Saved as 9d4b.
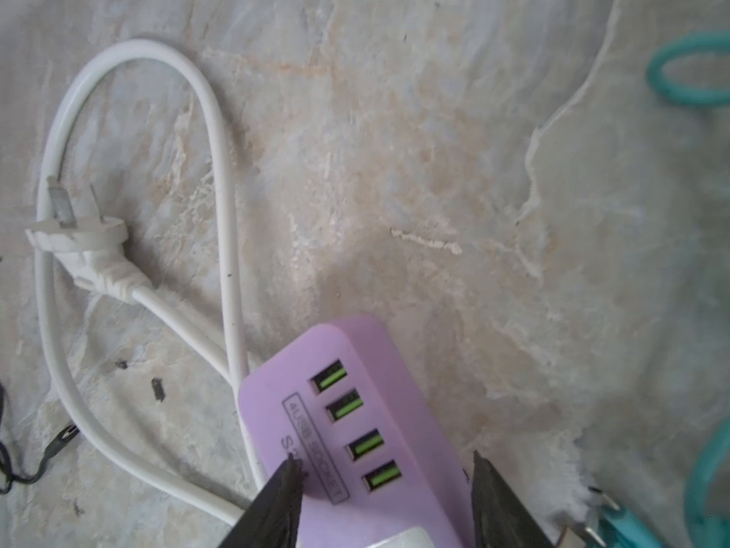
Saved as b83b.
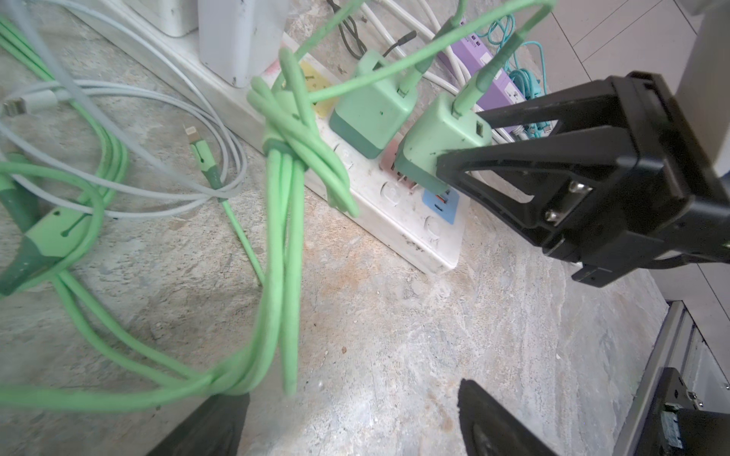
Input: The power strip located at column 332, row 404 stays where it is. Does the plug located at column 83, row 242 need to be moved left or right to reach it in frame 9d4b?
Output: right
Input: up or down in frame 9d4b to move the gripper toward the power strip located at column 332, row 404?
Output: up
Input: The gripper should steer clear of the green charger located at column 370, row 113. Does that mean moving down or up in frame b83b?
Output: down
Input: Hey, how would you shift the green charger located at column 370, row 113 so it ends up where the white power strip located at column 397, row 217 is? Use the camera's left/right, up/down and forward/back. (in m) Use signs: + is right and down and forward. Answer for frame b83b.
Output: 0.02, 0.06, 0.03
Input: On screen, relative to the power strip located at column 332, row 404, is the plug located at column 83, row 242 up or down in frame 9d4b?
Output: up
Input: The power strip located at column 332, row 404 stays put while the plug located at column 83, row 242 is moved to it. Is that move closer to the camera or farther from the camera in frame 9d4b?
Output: closer
